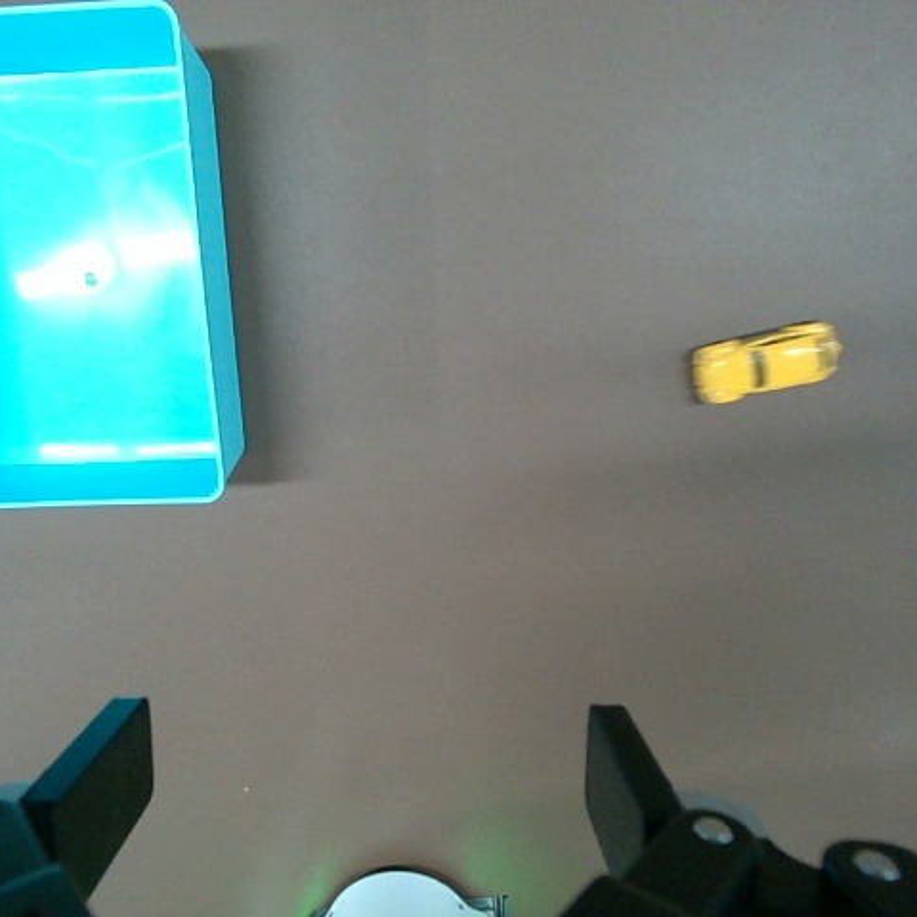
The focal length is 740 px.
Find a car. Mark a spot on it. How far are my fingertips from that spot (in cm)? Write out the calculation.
Where the fingertips would meet: at (370, 746), depth ~ 16.4 cm
Car: at (795, 354), depth ~ 56.3 cm
Ahead = object depth - fingertip depth = 56.3 - 16.4 = 39.9 cm
Right of the fingertips ~ 30.0 cm
Down from the fingertips ~ -14.8 cm
Straight-line distance = sqrt(ahead**2 + right**2 + down**2) = sqrt(39.9**2 + 30.0**2 + (-14.8)**2) = 52.1 cm
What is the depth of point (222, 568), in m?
0.640
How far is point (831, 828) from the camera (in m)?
0.690
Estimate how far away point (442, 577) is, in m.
0.638
